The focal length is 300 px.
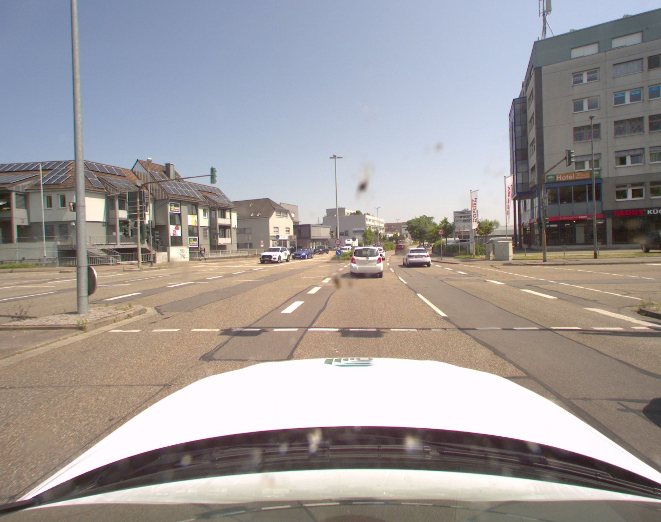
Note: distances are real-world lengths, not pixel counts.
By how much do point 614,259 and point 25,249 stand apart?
163 feet

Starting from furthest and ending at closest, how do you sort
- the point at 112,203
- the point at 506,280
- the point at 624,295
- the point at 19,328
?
1. the point at 112,203
2. the point at 506,280
3. the point at 624,295
4. the point at 19,328

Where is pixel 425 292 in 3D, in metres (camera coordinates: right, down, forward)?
(3.09, 1.01, 9.65)

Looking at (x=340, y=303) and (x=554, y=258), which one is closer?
(x=340, y=303)

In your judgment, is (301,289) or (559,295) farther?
(301,289)

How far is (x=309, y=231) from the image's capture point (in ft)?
255

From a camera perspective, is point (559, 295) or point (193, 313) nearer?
point (193, 313)

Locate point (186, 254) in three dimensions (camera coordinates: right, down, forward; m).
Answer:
(-16.29, -0.74, 34.81)

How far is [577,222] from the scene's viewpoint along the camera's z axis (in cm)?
3058

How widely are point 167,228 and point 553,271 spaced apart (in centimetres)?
3980

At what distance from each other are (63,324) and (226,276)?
420 inches

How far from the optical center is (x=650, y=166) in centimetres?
2758

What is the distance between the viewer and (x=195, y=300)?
9.01 m

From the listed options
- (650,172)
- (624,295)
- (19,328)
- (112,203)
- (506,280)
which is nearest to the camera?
(19,328)

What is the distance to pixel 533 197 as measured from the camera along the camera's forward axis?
35.2 metres

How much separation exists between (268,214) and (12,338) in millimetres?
59341

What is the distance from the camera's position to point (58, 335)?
5.64 metres

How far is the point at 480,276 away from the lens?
14.2 m

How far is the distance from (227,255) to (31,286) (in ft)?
93.0

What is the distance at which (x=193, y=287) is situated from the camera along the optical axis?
1202 cm

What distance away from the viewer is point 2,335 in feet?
18.7

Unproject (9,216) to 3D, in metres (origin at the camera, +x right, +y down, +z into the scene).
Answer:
(-31.44, -4.42, 30.82)

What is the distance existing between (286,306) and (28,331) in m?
4.85
